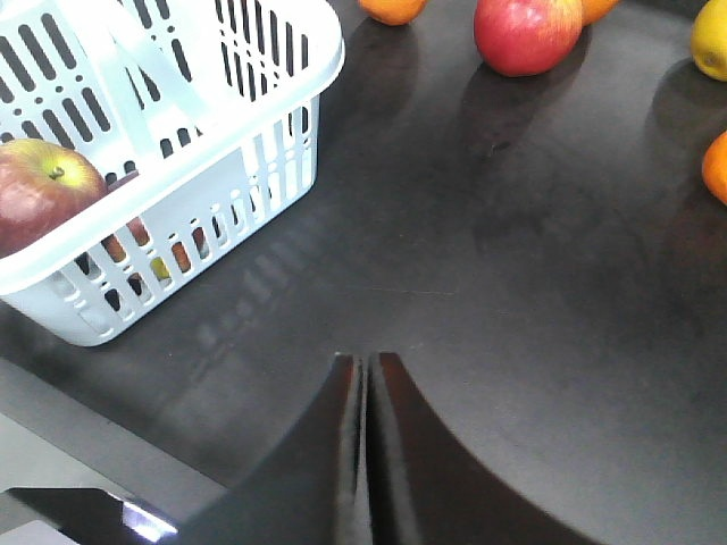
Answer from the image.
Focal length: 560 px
| depth reading for point 675,405 | 335 mm. |
| point 393,388 camera distance | 99 mm. |
| point 222,288 depth value | 374 mm. |
